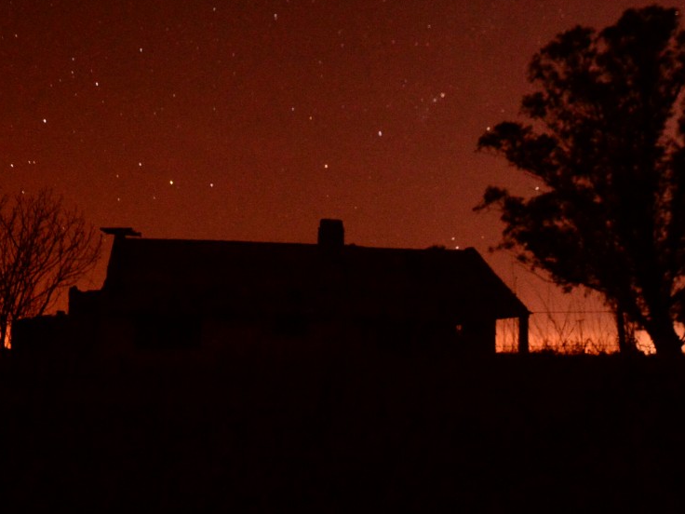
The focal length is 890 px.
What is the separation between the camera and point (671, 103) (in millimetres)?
27615

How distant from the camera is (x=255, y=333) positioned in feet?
90.9

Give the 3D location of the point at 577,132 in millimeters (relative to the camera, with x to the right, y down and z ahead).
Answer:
(7534, -3988, 27963)

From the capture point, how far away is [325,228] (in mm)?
31948

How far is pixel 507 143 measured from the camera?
28677mm

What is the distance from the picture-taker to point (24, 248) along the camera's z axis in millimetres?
24777

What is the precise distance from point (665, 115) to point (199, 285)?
51.5ft

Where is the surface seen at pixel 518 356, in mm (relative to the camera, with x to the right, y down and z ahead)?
(1733, 977, 8651)

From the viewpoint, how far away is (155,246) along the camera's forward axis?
100 feet

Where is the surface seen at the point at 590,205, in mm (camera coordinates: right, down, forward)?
(7675, -1596, 26992)

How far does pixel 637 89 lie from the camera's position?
90.8 ft

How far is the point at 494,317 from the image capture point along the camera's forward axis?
97.0 ft

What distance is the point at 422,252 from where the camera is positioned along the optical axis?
32.4m
